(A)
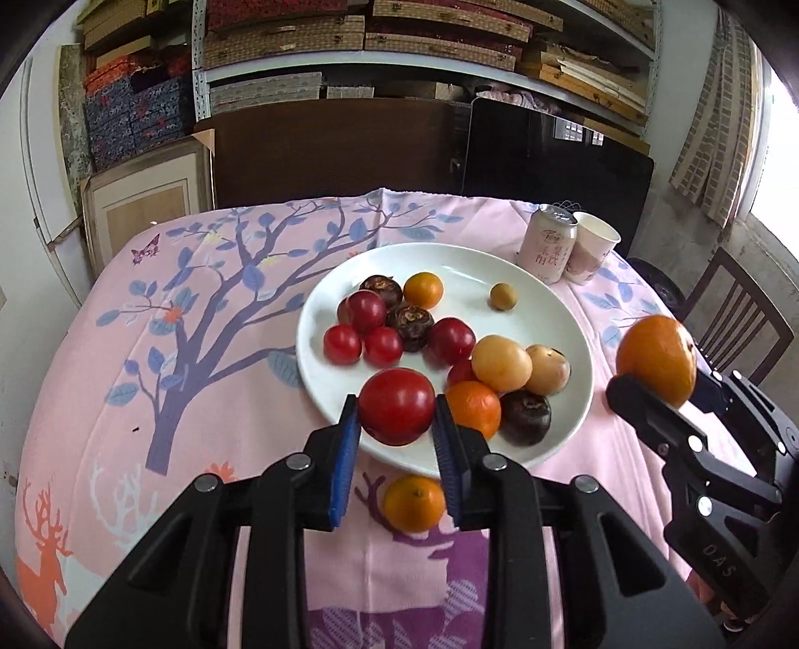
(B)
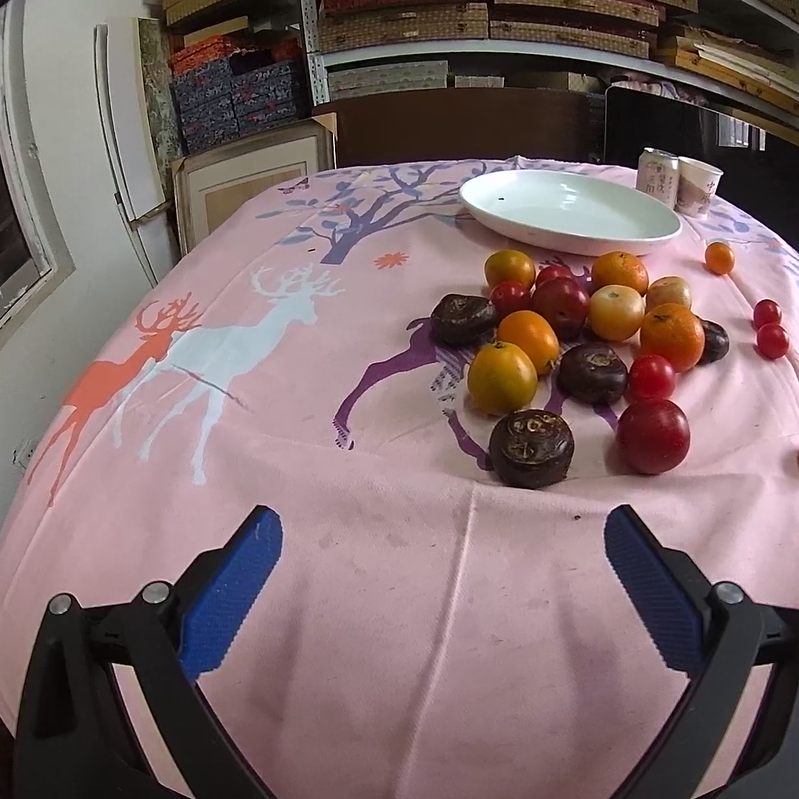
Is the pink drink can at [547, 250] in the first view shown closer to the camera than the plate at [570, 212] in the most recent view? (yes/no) Yes
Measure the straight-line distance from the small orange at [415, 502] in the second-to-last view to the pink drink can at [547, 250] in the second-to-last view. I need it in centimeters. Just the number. 31.6
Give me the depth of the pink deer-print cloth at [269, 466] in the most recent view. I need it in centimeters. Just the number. 19.2
